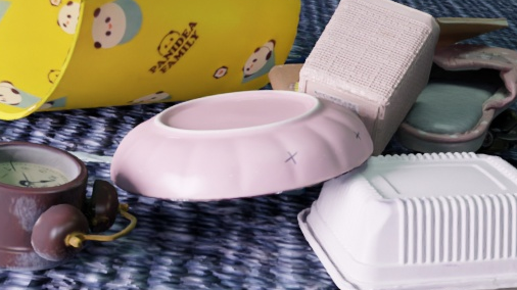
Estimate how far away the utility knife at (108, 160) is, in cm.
73.4
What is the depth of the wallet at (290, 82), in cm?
84.6
